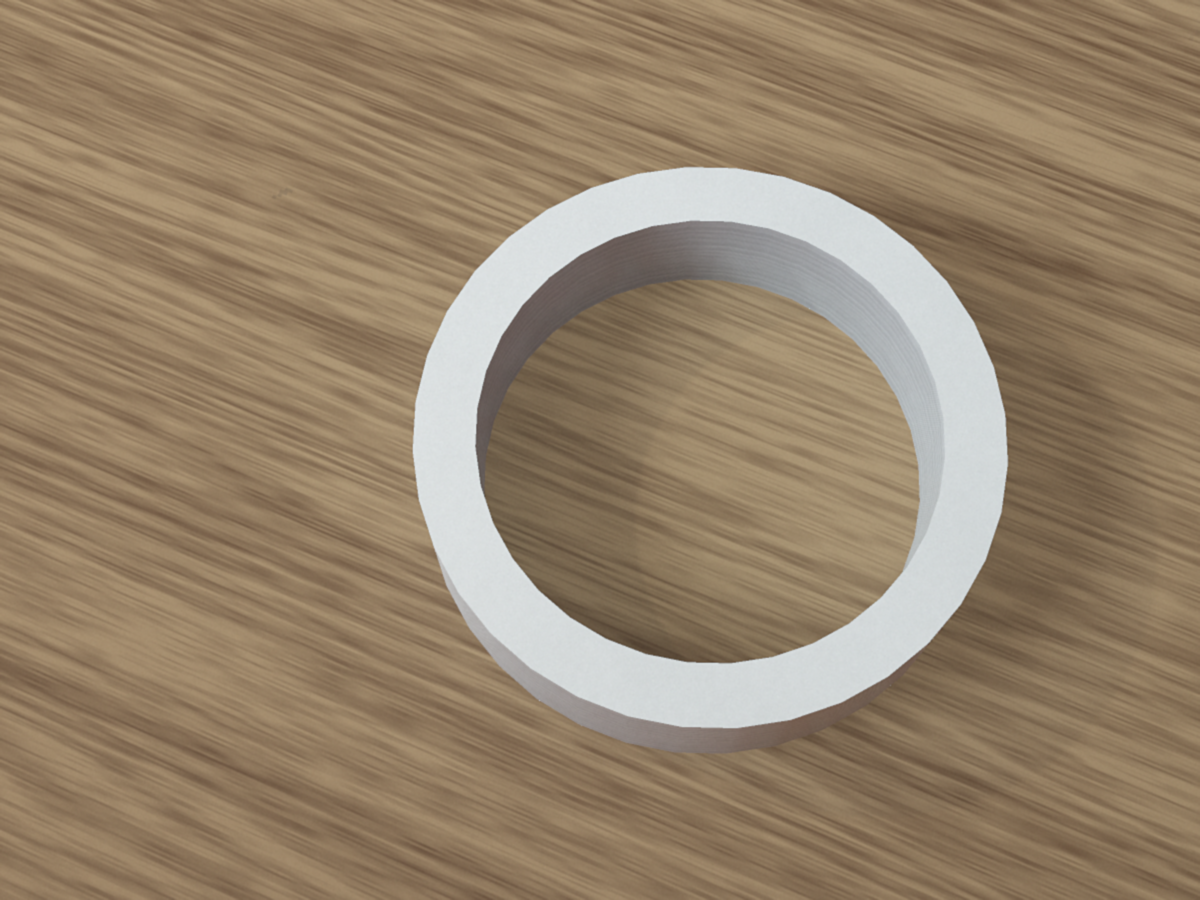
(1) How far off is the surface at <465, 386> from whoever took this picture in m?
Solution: 0.291 meters
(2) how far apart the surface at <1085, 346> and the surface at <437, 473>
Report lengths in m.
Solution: 0.120 meters
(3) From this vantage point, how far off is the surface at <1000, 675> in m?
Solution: 0.300 meters
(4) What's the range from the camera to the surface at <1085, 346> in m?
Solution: 0.319 meters
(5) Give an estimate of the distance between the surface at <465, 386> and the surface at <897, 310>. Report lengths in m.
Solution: 0.072 meters
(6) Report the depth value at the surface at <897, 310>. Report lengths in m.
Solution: 0.295 meters
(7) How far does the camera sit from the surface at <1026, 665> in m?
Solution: 0.300 meters
